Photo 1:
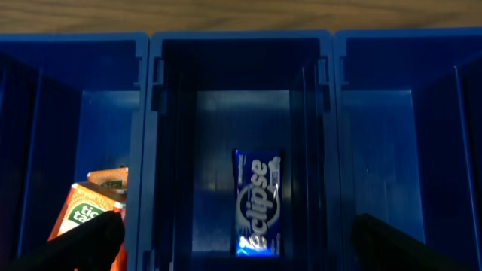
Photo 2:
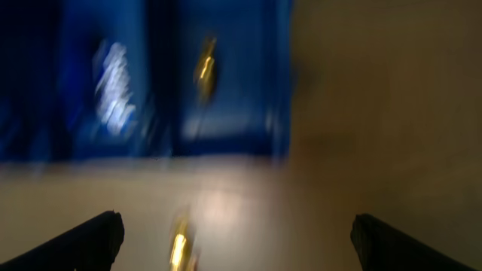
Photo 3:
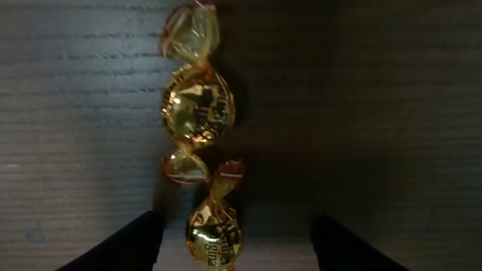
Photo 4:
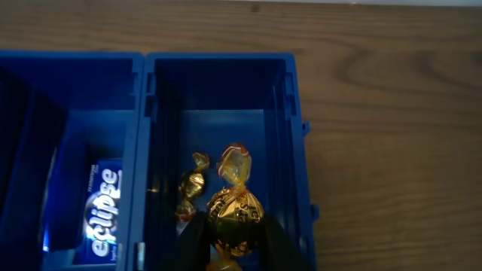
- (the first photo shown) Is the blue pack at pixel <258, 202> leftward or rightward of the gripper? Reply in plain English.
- To bring the tool in line with the blue pack at pixel <258, 202>, nudge it right.
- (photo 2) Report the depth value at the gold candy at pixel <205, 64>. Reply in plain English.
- The estimated depth of the gold candy at pixel <205, 64> from the camera is 23.1 centimetres.
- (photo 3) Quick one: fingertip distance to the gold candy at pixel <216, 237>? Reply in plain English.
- The distance from the fingertips to the gold candy at pixel <216, 237> is 1.7 centimetres.
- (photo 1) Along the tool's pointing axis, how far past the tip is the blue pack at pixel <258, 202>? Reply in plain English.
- The blue pack at pixel <258, 202> lies ahead of the gripper tips, along the gripper axis, by 5.7 centimetres.
